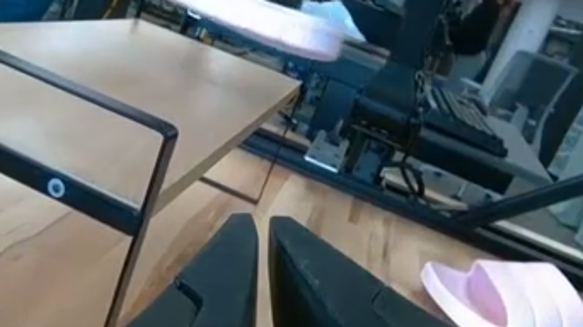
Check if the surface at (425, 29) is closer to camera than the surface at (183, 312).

nope

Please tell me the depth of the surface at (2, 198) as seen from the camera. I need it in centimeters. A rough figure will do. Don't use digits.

forty-two centimetres

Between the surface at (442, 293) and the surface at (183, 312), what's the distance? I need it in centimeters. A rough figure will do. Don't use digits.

fifty-two centimetres

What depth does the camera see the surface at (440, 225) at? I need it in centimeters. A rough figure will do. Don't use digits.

seventy-four centimetres

